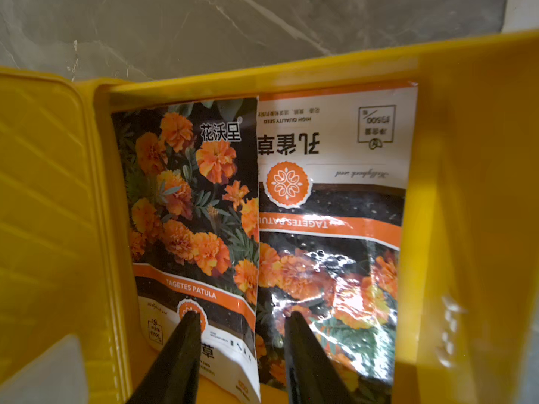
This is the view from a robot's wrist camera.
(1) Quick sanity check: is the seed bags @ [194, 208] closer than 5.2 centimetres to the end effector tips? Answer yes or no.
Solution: No.
